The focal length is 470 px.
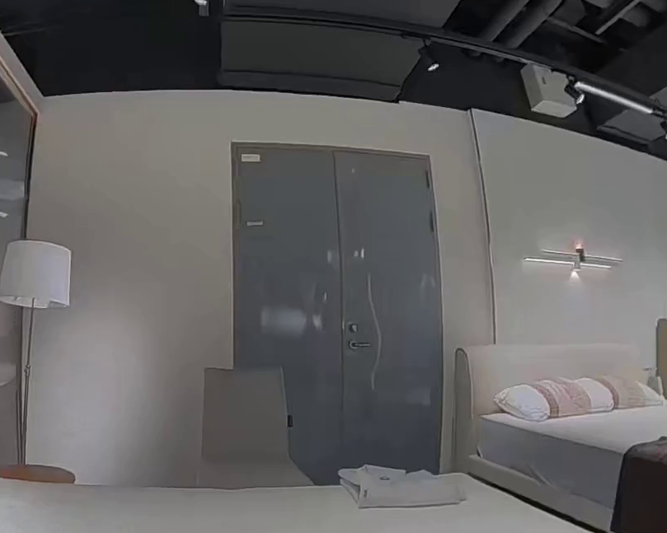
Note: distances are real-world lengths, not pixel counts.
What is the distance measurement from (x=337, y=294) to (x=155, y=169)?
1.468 m

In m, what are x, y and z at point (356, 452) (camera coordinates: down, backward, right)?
(1.217, -2.969, 0.193)

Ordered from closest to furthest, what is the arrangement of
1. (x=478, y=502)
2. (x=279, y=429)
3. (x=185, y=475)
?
1. (x=478, y=502)
2. (x=279, y=429)
3. (x=185, y=475)

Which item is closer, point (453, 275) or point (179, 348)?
point (179, 348)

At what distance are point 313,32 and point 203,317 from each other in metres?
1.914

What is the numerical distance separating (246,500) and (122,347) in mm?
1828

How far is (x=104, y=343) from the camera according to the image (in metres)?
2.581

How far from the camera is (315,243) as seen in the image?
3141mm

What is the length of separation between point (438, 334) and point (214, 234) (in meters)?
1.675

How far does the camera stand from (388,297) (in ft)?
10.563

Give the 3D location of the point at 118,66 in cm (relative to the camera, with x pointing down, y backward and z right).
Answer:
(-152.8, -301.0, -146.8)

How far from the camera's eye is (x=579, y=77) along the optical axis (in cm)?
302.7

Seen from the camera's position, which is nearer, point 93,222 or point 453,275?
point 93,222

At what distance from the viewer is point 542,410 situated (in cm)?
267.7

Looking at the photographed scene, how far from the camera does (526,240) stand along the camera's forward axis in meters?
3.609

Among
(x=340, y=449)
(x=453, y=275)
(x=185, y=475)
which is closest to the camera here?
(x=185, y=475)

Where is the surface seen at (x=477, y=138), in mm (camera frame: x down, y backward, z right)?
(-1028, -3678, 1190)

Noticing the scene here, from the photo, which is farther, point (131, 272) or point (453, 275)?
point (453, 275)

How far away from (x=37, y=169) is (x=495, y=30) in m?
3.697

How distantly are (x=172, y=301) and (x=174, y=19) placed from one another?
2198mm

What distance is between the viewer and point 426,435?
3.134 m

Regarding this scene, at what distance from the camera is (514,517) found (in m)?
1.012

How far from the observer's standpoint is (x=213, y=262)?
114.72 inches
